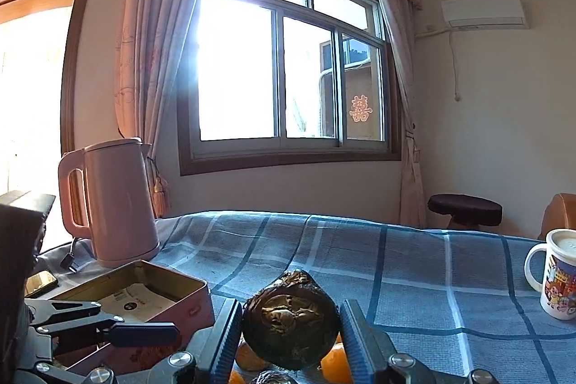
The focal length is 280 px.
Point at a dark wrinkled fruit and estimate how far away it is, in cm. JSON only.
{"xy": [291, 323], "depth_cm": 10.6}
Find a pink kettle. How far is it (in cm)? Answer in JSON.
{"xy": [120, 229], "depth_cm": 43.8}
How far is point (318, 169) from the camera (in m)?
1.699
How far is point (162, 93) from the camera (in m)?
0.933
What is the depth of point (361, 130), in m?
2.063
